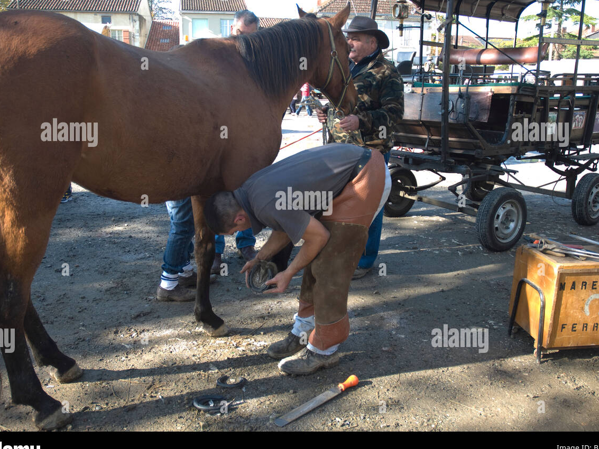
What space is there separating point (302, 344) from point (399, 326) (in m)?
0.83

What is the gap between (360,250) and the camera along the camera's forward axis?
268 centimetres

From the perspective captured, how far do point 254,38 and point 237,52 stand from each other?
0.16m

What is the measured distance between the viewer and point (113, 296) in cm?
381

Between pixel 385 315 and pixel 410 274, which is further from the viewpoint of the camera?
pixel 410 274

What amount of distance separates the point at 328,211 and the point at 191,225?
1550mm

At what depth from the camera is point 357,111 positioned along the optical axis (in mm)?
3932

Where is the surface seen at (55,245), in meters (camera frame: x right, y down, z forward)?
(-2.68, 0.23, 4.93)

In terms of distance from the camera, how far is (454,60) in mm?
6412

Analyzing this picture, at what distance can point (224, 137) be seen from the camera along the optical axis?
278cm

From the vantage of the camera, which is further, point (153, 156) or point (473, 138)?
point (473, 138)

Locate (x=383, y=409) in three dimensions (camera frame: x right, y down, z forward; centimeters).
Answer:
(46, 102, 246)

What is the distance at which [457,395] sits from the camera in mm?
2577

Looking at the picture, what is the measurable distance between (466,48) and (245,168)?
536 centimetres

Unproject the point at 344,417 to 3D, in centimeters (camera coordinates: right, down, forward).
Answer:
(24, 104, 239)

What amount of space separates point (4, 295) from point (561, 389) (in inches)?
123

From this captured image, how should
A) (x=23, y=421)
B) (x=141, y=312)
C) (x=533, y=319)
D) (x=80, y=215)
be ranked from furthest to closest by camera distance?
(x=80, y=215) > (x=141, y=312) > (x=533, y=319) > (x=23, y=421)

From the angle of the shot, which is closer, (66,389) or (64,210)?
(66,389)

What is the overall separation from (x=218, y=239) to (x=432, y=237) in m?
2.65

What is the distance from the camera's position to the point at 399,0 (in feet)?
19.3

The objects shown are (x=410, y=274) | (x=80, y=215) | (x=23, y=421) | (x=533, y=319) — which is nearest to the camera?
(x=23, y=421)

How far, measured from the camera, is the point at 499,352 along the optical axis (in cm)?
305

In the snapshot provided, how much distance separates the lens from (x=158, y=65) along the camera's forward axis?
101 inches
